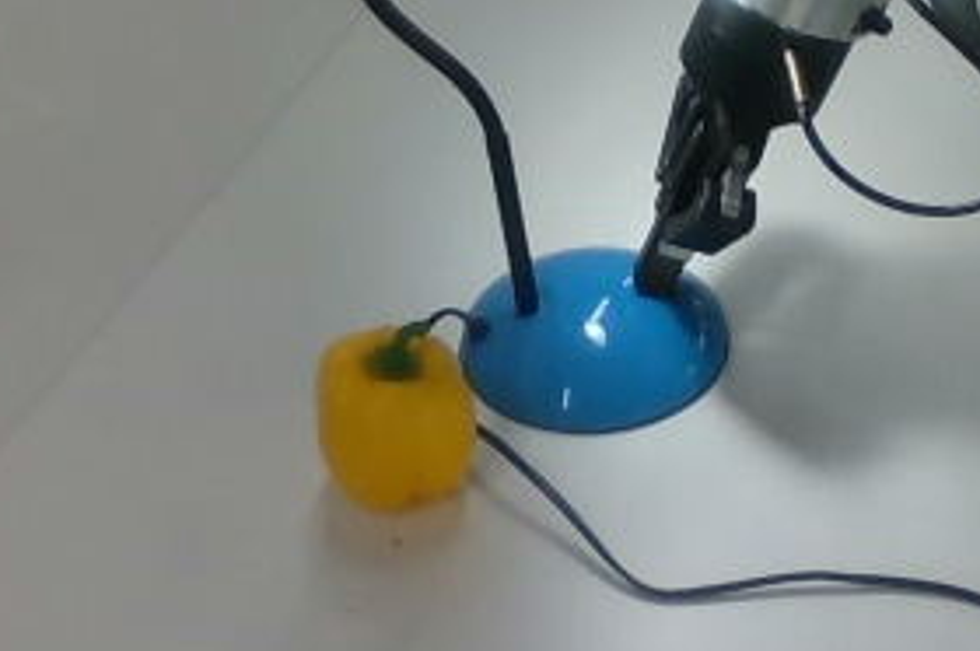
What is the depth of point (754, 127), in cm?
99.7
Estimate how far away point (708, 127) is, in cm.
102.7
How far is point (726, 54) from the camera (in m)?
0.985
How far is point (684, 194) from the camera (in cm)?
104.2
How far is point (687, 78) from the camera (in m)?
1.003
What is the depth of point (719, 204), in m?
1.001
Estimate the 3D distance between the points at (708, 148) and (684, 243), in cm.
5.3
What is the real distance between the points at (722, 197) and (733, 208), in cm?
0.7
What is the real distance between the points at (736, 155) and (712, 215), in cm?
3.2
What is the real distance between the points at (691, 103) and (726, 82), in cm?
5.6
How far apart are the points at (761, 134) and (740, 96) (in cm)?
2.3
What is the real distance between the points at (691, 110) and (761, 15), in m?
0.084
